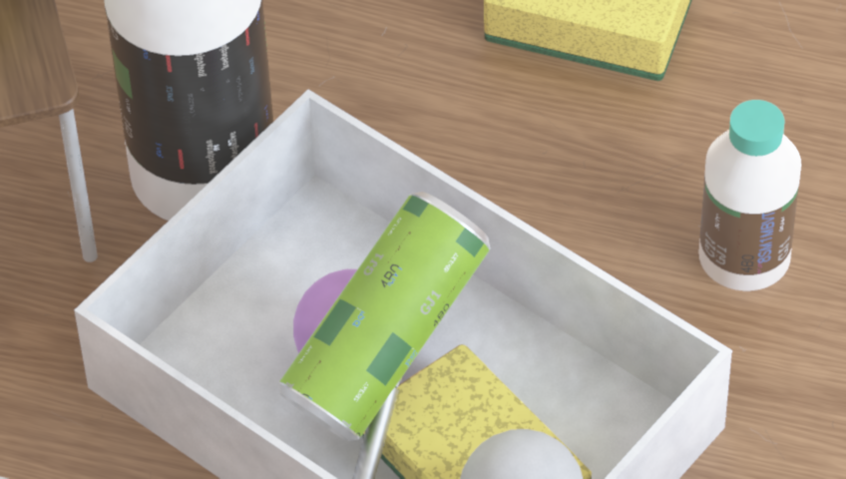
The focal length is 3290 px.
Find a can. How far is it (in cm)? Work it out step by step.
Location: (384, 315)
Edge pixels: (313, 418), (456, 211)
Apparent span = √((456 − 313)² + (418 − 211)²) = 252 px
True span ≈ 13.5 cm
Depth = focal length × true span ÷ apparent span = 3290 × 13.5 ÷ 252 = 176.2 cm
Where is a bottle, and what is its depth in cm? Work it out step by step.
Location: (749, 200)
Edge pixels: (704, 191), (796, 199)
Apparent span = √((796 − 704)² + (199 − 191)²) = 92 px
True span ≈ 5.2 cm
Depth = focal length × true span ÷ apparent span = 3290 × 5.2 ÷ 92 = 186.0 cm
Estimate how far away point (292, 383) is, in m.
1.76
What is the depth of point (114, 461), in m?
1.84
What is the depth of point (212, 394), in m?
1.86
